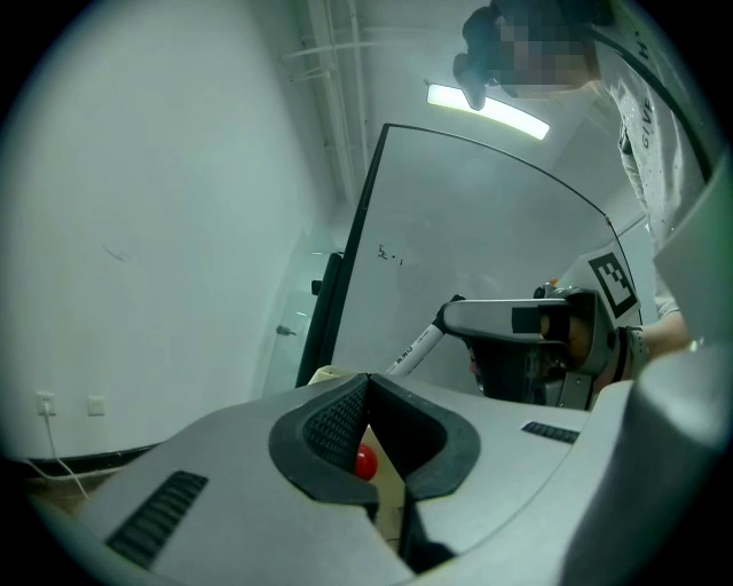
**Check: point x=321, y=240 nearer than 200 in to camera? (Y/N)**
Y

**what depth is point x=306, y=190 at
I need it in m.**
approx. 1.985 m

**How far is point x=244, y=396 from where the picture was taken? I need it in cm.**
approx. 134.9 cm

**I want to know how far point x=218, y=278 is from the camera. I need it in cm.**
approx. 105.2 cm

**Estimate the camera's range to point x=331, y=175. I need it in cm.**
approx. 255.1 cm

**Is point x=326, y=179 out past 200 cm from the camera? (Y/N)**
Y

